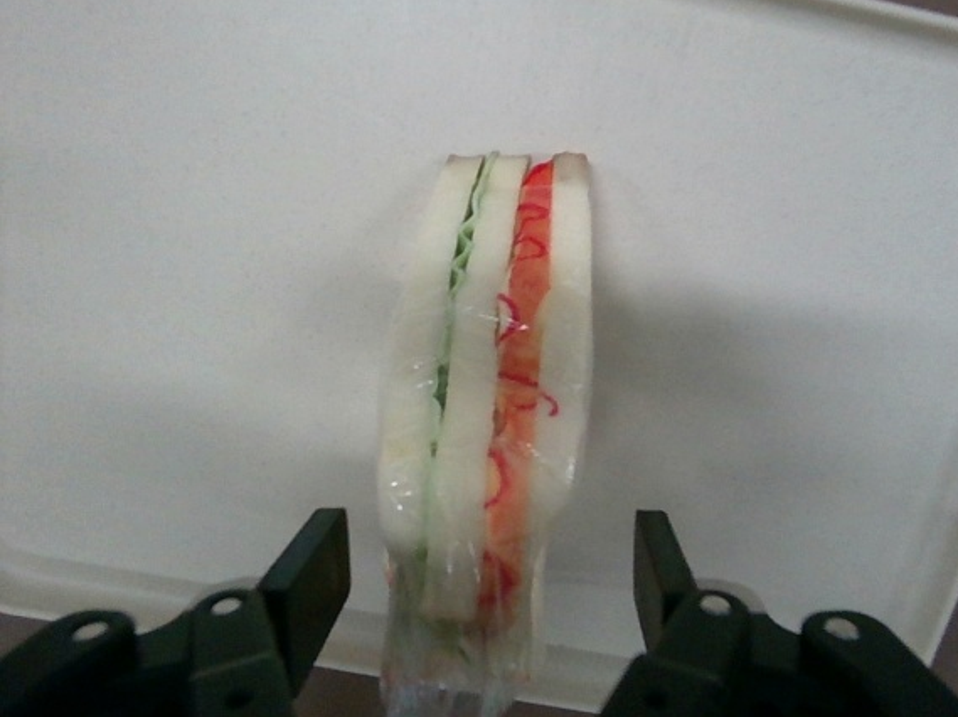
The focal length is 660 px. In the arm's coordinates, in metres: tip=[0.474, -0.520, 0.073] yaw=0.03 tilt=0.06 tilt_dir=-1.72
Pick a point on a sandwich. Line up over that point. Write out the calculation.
Sandwich: pixel (489, 468)
Spot straight below the gripper: (494, 532)
Error right in the image ≈ 0.002 m
Error up in the image ≈ 0.027 m
Image right, in the arm's axes = (cos(yaw), sin(yaw)) = (cos(0.03), sin(0.03)) = (1.000, 0.030)
Image up, in the arm's axes = (-sin(yaw), cos(yaw)) = (-0.030, 1.000)
Move = error right · image right + error up · image up = 0.002 · (1.000, 0.030) + 0.027 · (-0.030, 1.000) = (0.001, 0.027) m
Target = tip + move = (0.474, -0.520) + (0.001, 0.027) = (0.475, -0.493) m
Length of the move = √(0.001² + 0.027²) = 0.027 m
Lined up before the move (within 0.02 m)? 0.027 ≥ 0.02, so no
